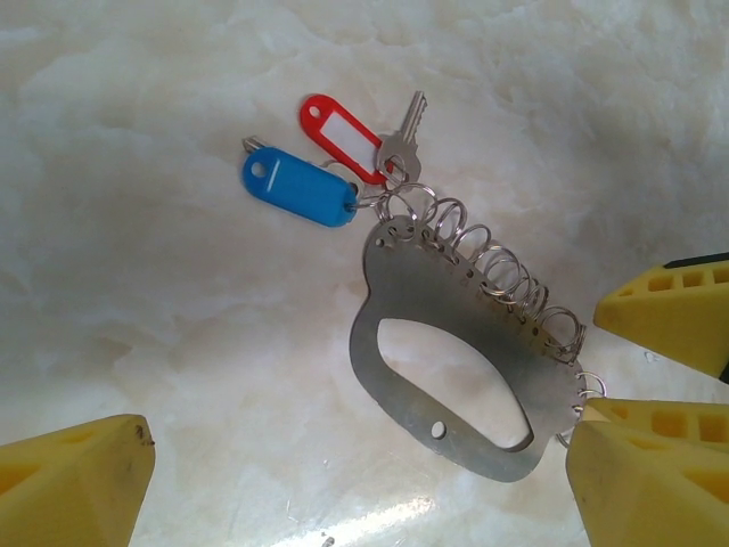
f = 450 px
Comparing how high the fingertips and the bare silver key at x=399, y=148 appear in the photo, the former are lower.
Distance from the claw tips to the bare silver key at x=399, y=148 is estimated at 150mm.
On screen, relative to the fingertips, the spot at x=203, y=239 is higher.
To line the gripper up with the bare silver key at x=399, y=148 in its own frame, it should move 18mm right and 34mm up.
